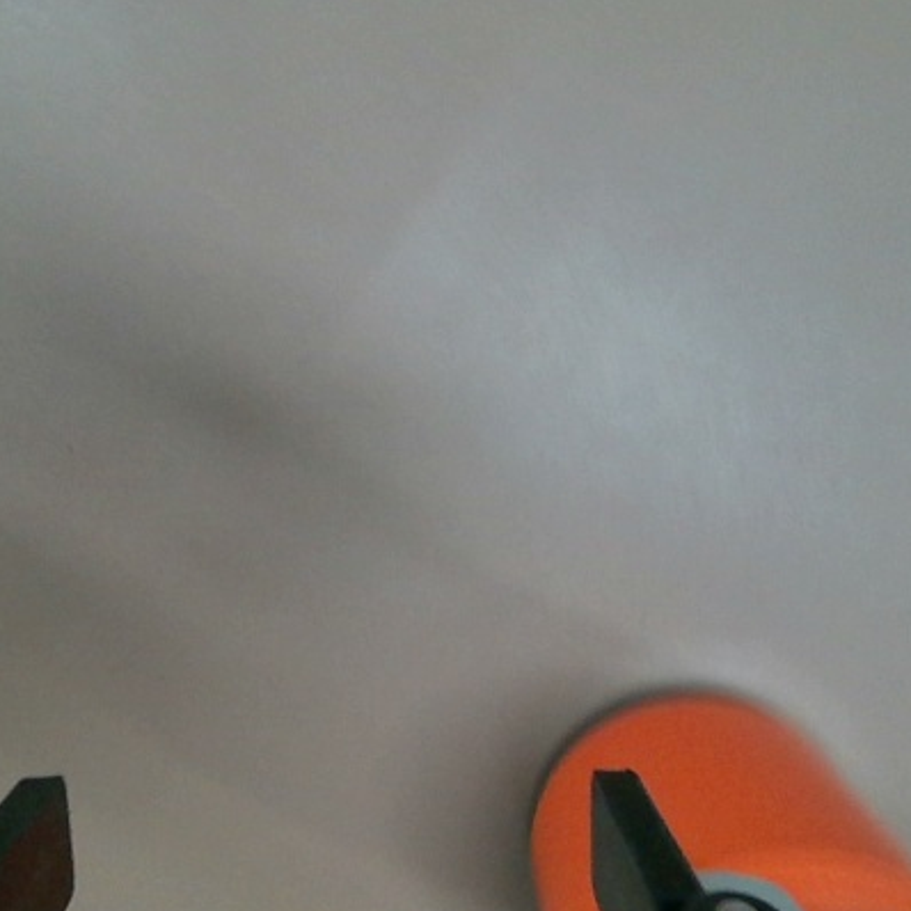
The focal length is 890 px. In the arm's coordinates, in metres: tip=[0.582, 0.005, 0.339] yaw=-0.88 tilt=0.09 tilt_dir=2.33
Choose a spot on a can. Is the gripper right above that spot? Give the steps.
Can: pixel (726, 829)
Going straight down, the gripper lands at: (418, 496)
Gap right in the picture ≈ 0.135 m
Gap up in the picture ≈ -0.118 m
Picture right, in the arm's axes = (cos(yaw), sin(yaw)) = (cos(-0.88), sin(-0.88)) = (0.637, -0.771)
Picture up, in the arm's axes = (-sin(yaw), cos(yaw)) = (0.771, 0.637)
Move = gap right × picture right + gap up × picture up = 0.135 × (0.637, -0.771) + (-0.118) × (0.771, 0.637) = (-0.005, -0.179) m
Target = tip + move = (0.582, 0.005) + (-0.005, -0.179) = (0.577, -0.174) m
Length of the move = √((-0.005)² + (-0.179)²) = 0.179 m
Lined up (within 0.02 m)? 0.179 ≥ 0.02, so no
